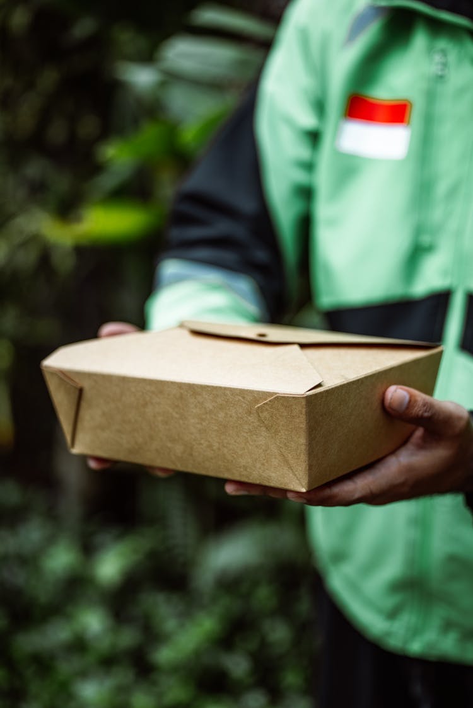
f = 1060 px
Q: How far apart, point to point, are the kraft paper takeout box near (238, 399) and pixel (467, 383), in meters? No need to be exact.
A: 0.21 m
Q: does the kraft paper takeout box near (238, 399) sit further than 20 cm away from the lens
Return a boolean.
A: true
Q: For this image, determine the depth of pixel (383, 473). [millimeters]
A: 658 mm
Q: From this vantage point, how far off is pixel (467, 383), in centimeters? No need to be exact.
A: 75 cm
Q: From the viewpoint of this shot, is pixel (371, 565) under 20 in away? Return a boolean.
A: false
